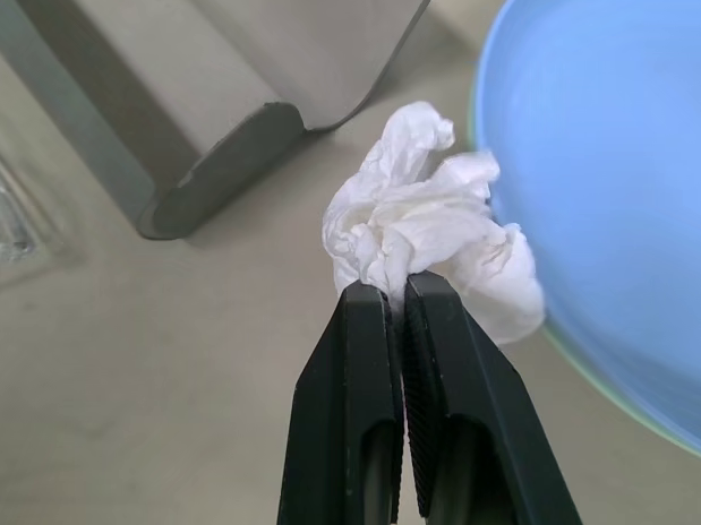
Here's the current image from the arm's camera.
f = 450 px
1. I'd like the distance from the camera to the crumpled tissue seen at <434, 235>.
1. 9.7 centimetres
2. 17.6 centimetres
1.
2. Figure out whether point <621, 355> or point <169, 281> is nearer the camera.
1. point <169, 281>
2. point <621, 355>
2.
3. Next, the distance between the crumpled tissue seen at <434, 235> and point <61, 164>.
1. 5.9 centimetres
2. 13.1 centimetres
2.
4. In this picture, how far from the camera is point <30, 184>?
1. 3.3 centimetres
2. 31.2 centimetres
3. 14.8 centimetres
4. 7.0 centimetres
3.
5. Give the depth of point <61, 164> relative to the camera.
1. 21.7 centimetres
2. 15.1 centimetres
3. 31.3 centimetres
2.
